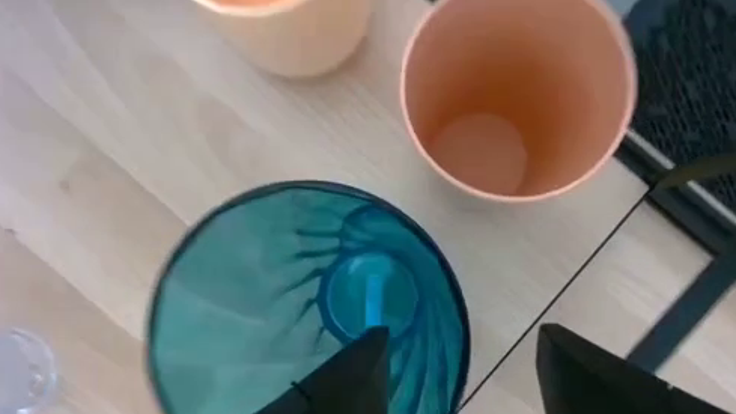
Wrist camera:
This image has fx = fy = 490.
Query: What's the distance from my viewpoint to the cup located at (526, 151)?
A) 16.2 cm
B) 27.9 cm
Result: B)
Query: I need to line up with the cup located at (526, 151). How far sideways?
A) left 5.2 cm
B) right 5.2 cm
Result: B)
